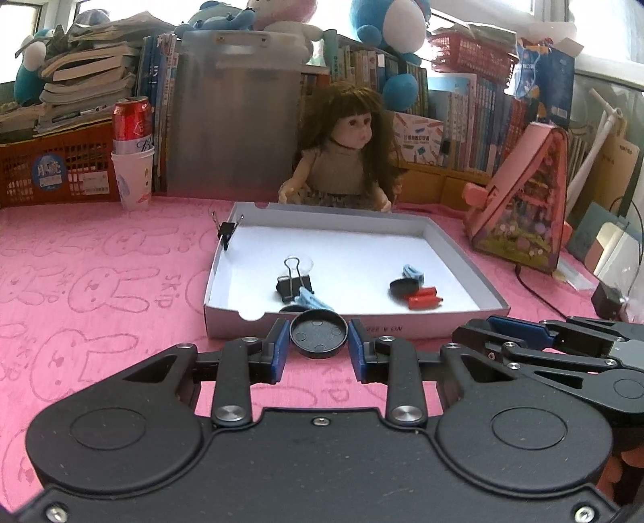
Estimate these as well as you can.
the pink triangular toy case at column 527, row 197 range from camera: 41.0 cm
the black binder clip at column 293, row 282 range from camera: 29.1 cm
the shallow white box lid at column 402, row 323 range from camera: 24.9 cm
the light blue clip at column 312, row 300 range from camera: 27.5 cm
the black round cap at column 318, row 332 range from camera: 16.1 cm
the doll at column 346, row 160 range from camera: 46.1 cm
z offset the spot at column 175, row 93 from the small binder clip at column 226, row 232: 9.9 cm
